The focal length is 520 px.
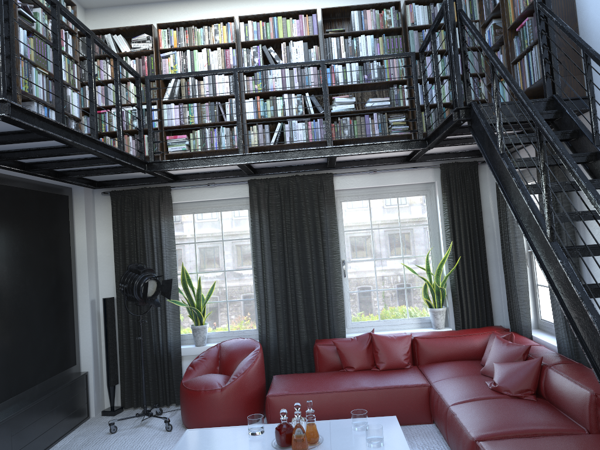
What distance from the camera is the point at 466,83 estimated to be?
3.69 metres

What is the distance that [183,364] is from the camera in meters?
5.70

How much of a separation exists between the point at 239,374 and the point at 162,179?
7.18ft

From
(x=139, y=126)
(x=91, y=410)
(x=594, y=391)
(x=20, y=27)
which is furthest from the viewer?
(x=91, y=410)

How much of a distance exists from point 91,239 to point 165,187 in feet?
3.25

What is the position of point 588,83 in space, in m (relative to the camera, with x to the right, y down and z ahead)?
(1.73, -0.72, 3.12)

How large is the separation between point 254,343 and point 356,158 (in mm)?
2206

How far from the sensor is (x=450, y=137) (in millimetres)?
4781

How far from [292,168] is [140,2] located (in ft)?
8.52

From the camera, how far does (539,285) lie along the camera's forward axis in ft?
16.8

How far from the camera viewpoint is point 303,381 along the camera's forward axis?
4825 millimetres

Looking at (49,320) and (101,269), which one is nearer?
(49,320)

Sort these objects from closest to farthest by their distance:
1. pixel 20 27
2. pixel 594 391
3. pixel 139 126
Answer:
pixel 594 391 < pixel 20 27 < pixel 139 126

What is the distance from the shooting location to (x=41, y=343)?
15.6 ft

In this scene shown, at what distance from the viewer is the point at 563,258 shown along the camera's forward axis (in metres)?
2.44

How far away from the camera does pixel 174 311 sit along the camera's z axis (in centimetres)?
564

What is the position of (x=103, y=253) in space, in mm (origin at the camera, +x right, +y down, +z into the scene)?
(-2202, 551, 5815)

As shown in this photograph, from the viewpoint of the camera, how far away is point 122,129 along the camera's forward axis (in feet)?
14.3

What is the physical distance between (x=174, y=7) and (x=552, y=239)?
16.4ft

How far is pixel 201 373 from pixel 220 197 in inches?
73.6

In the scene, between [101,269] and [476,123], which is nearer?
[476,123]

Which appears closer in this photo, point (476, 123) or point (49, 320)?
point (476, 123)

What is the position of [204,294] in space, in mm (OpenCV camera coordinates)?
(-1079, 1022, 5881)
